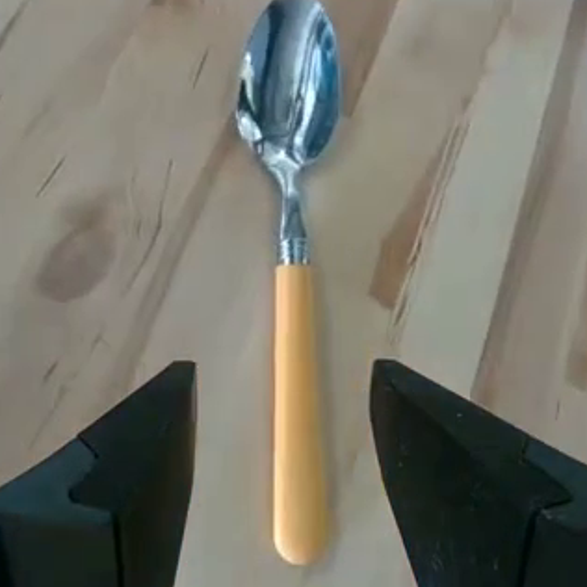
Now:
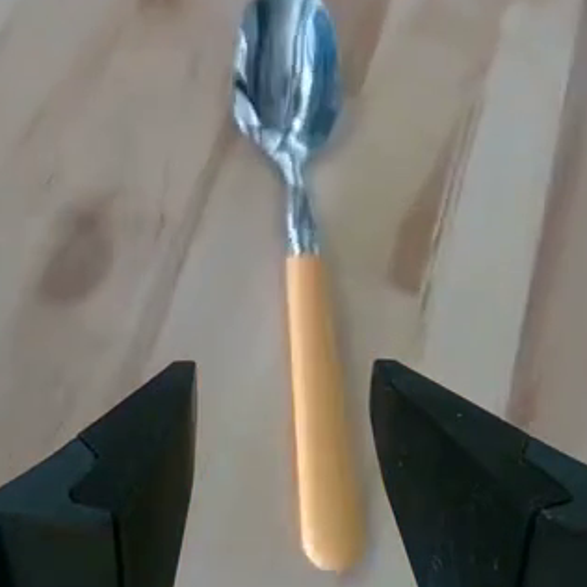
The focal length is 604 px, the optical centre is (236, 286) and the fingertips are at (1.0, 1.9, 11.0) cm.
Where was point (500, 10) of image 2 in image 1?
[489, 40]
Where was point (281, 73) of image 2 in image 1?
[285, 88]
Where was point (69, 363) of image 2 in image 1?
[62, 360]
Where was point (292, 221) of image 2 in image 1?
[284, 230]
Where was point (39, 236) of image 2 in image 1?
[38, 231]
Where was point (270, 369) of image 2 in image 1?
[252, 373]
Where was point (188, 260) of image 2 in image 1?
[182, 263]
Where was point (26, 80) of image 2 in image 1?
[36, 69]
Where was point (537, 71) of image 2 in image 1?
[518, 100]
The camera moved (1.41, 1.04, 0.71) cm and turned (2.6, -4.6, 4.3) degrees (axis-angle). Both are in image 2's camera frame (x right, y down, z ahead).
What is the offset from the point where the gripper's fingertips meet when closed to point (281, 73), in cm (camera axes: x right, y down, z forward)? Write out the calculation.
Same point in image 1: (285, 88)
Lens distortion: small
With the camera's turn undone = (285, 88) rotated by (-2.6, 4.6, -4.3) degrees = (319, 111)
Disparity in x = 319 - 281 = 38 px
Pixels from centre = 319 - 236 = 83 px
Depth = (focal length · move right - pixels from centre · move ahead) / disparity = (604 · 1.41 - 83 · 0.71) / 38 = (851.64 - 58.93) / 38 = 792.71 / 38 = 20.9 cm
Right of the camera = (x - centre x) · depth / focal length = (281 - 236) · 20.9 / 604 = 1.6 cm
Down from the camera = (y - centre y) · depth / focal length = (73 - 286) · 20.9 / 604 = -7.4 cm
Offset = (right, down, depth) - fingertips = (1.6, -7.4, 20.9) - (1.0, 1.9, 11.0) = (0.6, -9.3, 9.9) cm
Between the fingers? no
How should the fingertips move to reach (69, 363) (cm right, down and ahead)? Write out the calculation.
Same point in image 1: (62, 360)
Lens distortion: small
With the camera's turn undone = (62, 360) rotated by (-2.6, 4.6, -4.3) degrees = (119, 397)
Disparity in x = 119 - 69 = 50 px
Pixels from centre = 119 - 236 = -117 px
Depth = (focal length · move right - pixels from centre · move ahead) / disparity = (604 · 1.41 - (-117) · 0.71) / 50 = (851.64 - (-83.07)) / 50 = 934.71 / 50 = 18.7 cm
Right of the camera = (x - centre x) · depth / focal length = (69 - 236) · 18.7 / 604 = -5.2 cm
Down from the camera = (y - centre y) · depth / focal length = (363 - 286) · 18.7 / 604 = 2.4 cm
Offset = (right, down, depth) - fingertips = (-5.2, 2.4, 18.7) - (1.0, 1.9, 11.0) = (-6.2, 0.5, 7.7) cm
Between the fingers? no
